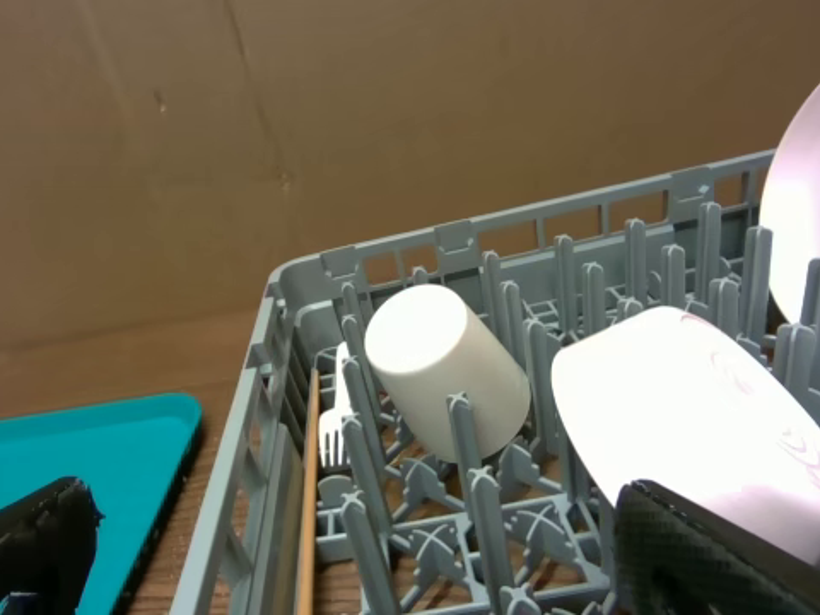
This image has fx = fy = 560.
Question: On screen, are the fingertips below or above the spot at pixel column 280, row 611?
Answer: above

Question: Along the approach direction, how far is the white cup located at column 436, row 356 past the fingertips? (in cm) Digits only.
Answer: 16.8

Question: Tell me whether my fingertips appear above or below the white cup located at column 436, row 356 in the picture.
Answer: below

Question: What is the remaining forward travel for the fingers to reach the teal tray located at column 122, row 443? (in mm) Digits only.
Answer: 298

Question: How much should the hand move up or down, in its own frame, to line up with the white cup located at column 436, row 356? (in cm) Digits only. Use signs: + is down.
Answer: 6.6

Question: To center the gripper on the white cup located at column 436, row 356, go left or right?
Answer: right

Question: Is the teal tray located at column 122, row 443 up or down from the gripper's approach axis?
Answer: down

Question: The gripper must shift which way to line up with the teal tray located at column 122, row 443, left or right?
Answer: left

